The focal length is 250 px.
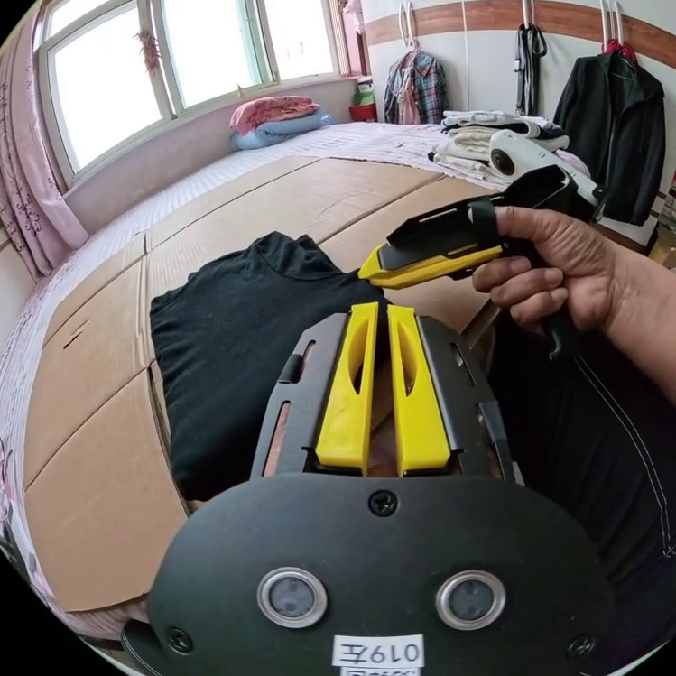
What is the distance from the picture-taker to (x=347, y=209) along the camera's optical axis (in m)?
0.53

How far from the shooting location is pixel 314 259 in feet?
1.13

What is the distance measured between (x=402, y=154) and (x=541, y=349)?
0.96 meters

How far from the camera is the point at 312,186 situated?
2.274ft

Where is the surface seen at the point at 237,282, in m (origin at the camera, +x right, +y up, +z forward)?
(-0.172, 0.091, 0.410)

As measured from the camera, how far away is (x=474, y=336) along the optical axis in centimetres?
27.5

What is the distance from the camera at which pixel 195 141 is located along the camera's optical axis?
1676mm

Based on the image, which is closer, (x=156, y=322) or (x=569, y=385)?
(x=569, y=385)

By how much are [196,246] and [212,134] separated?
2088 mm

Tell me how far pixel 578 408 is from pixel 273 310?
40.0 cm

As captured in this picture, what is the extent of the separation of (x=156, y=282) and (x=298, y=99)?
211.6cm

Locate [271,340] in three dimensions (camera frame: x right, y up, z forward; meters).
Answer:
(-0.077, -0.004, 0.289)

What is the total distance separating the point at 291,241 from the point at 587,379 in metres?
0.48

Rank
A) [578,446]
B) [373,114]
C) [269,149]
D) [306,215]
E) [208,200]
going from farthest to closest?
[373,114] → [269,149] → [208,200] → [306,215] → [578,446]

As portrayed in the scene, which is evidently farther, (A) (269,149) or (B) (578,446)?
(A) (269,149)

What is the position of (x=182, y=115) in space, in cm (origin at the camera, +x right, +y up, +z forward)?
(-158.2, 199.1, 155.9)

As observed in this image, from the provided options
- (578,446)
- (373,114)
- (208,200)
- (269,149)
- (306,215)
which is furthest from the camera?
(373,114)

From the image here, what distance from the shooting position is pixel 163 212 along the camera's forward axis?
1.09m

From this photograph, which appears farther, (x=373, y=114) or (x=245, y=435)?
(x=373, y=114)

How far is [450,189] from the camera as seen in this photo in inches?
19.84

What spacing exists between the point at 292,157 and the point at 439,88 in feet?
5.43

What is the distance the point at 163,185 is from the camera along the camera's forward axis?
5.734 ft

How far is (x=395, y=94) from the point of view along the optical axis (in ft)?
5.35
